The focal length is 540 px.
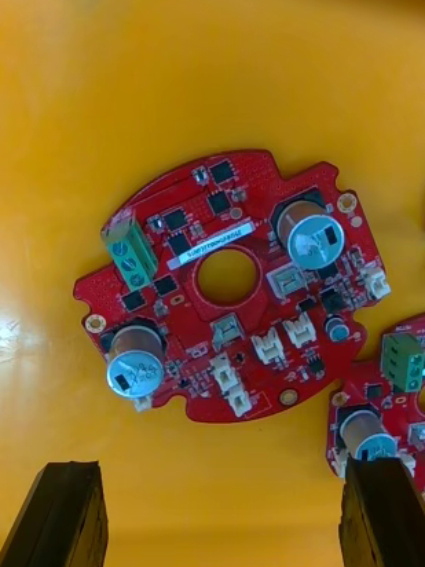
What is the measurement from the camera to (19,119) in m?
0.138

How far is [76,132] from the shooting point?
143 millimetres

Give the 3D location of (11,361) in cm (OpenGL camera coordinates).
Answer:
(-6.5, -2.5, -18.0)

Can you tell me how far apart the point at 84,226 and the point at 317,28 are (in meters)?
0.086

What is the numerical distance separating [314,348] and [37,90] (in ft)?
0.380

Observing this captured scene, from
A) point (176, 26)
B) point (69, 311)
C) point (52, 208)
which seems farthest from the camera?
point (69, 311)

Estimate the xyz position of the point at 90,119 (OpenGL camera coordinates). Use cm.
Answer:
(-3.3, 4.4, -14.1)

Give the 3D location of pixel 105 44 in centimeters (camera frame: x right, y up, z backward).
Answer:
(-2.7, 6.0, -13.1)

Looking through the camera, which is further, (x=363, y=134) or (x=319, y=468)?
(x=319, y=468)

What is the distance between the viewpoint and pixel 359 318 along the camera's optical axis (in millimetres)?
196

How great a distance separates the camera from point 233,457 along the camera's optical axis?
225mm

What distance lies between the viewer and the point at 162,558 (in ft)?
0.830

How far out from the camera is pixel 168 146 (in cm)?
14.9

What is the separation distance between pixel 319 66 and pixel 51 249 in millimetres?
93

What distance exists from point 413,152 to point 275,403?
3.80 inches

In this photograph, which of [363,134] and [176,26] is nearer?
[176,26]

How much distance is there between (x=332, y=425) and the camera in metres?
0.211

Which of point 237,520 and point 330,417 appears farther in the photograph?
point 237,520

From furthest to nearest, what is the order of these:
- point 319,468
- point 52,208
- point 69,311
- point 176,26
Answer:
point 319,468 > point 69,311 > point 52,208 > point 176,26

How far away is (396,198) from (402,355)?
0.056m

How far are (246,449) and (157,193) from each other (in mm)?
119

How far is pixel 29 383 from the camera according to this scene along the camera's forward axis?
0.186 metres

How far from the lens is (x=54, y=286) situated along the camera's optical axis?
16.8cm
